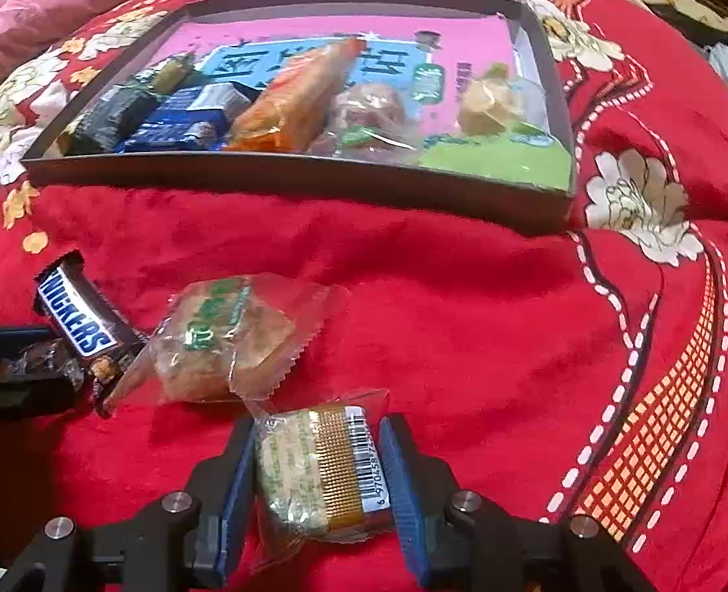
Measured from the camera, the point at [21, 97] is 25.2 centimetres away.
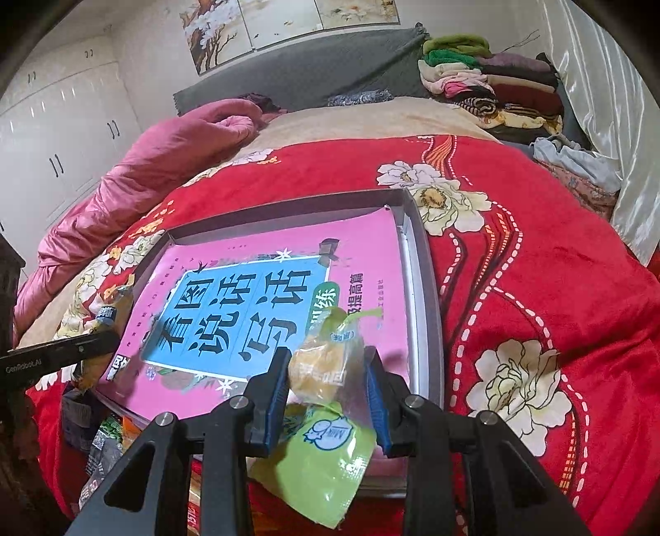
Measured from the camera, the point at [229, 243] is 26.9 centimetres away.
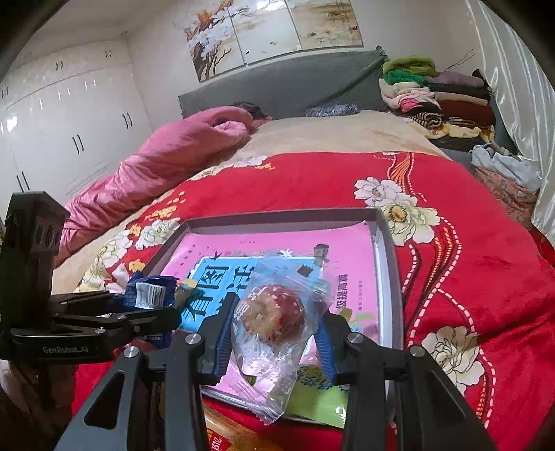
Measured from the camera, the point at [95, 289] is 30.8 centimetres away.
